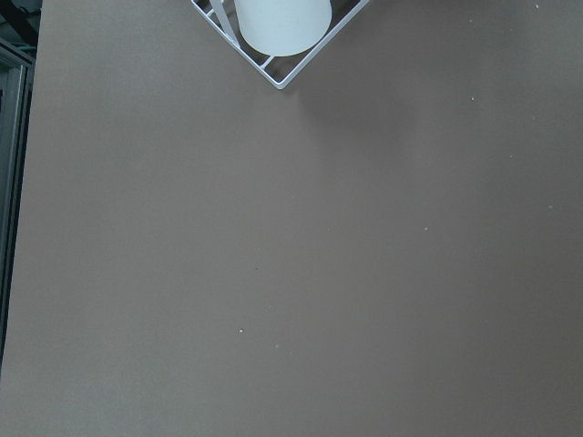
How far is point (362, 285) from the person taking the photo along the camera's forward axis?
0.385 meters

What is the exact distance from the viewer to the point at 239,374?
0.389 metres

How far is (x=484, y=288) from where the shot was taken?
0.379m

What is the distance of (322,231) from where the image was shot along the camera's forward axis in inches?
15.34

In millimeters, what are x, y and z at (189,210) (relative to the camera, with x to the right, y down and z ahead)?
(-96, -10, 398)

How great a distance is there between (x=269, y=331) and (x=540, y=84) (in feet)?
1.100

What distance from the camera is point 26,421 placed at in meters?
0.398

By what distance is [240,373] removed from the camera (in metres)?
0.389

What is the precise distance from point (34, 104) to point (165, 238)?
0.187 m

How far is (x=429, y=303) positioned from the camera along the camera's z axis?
1.251ft

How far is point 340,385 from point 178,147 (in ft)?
0.874

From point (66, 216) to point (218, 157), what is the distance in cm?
15.7

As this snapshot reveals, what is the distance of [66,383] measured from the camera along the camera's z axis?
0.398 m

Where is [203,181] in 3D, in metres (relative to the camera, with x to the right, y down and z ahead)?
(-0.083, -0.037, 0.399)

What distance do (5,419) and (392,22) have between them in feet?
1.716

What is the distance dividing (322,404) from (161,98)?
1.057 feet

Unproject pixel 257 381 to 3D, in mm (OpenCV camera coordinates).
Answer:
(-32, 147, 388)

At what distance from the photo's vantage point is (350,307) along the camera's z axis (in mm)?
385
